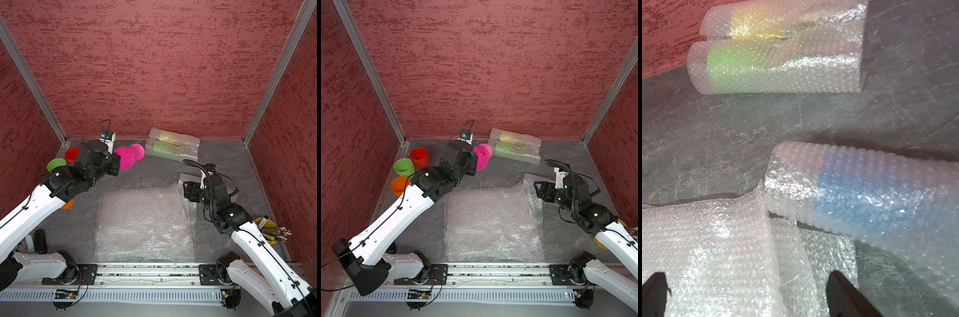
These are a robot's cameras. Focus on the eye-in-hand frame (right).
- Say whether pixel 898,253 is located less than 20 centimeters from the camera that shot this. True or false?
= false
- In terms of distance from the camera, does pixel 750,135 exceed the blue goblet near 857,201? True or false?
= true
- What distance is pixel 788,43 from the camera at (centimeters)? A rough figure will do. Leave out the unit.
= 35
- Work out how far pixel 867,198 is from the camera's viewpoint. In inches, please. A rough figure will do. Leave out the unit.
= 9
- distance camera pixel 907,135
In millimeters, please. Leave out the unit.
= 341
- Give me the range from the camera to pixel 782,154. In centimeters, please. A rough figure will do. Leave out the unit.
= 25
